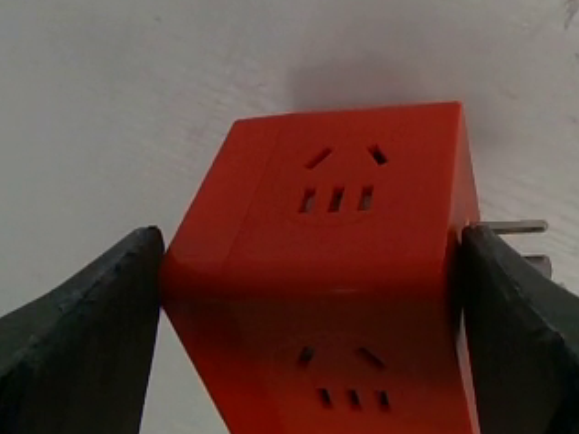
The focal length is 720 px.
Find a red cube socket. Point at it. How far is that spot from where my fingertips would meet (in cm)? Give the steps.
Where the fingertips would meet: pixel (316, 235), depth ≈ 14.8 cm
Red cube socket: pixel (310, 266), depth ≈ 13.2 cm
Ahead = object depth - fingertip depth = 13.2 - 14.8 = -1.6 cm
Right of the fingertips ≈ 0.0 cm
Down from the fingertips ≈ 0.3 cm
Distance = √(ahead² + right² + down²) = √((-1.6)² + 0.0² + 0.3²) = 1.6 cm
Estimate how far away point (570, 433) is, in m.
0.079
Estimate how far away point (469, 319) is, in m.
0.137
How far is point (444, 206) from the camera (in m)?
0.137
